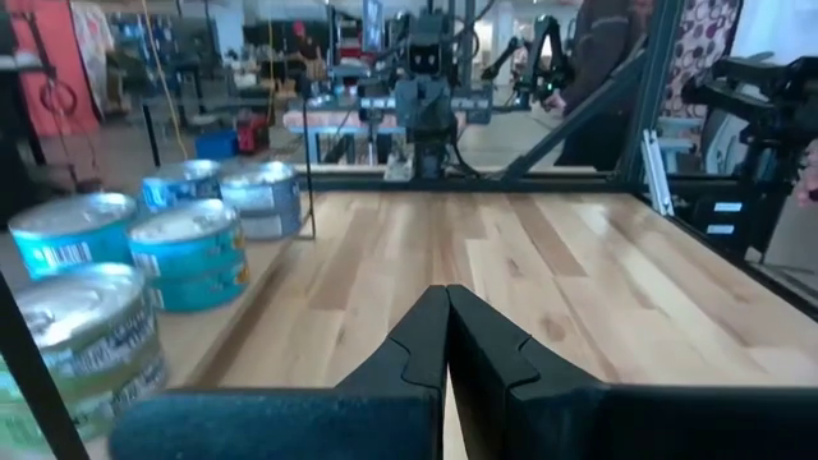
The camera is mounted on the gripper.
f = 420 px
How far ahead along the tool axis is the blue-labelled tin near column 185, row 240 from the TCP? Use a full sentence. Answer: Moving straight along its axis, the tool tip reaches the level of the blue-labelled tin near column 185, row 240 after 18.8 centimetres.
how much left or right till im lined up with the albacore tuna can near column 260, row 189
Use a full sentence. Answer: To line the gripper up with the albacore tuna can near column 260, row 189, it needs to move 17.1 centimetres to the left.
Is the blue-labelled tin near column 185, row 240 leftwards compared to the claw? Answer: yep
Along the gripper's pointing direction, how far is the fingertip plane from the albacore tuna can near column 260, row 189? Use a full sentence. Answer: Looking down the gripper's axis, the fingertips are behind the albacore tuna can near column 260, row 189 by 32.6 centimetres.
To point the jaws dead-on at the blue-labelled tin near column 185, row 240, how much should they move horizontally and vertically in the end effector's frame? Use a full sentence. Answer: Aligning the claw with the blue-labelled tin near column 185, row 240 in the tool frame takes 17.8 centimetres to the left and 5.4 centimetres down.
